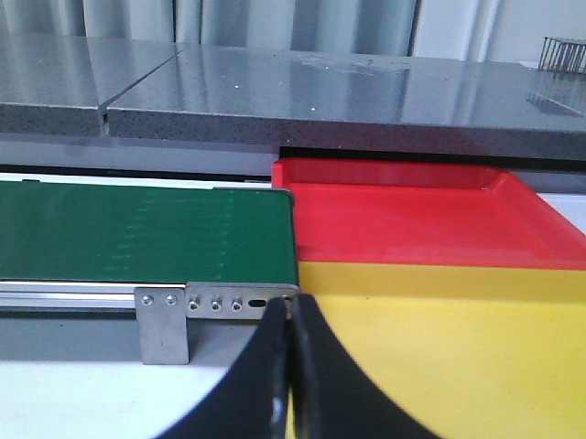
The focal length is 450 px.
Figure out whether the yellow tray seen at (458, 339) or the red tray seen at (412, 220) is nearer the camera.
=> I'd say the yellow tray.
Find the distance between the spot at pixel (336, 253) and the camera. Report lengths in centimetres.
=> Maybe 41.3 centimetres.
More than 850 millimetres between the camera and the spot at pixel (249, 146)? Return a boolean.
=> False
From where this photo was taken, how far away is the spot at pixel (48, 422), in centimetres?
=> 28.5 centimetres.
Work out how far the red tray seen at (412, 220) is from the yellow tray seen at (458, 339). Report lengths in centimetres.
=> 20.1 centimetres
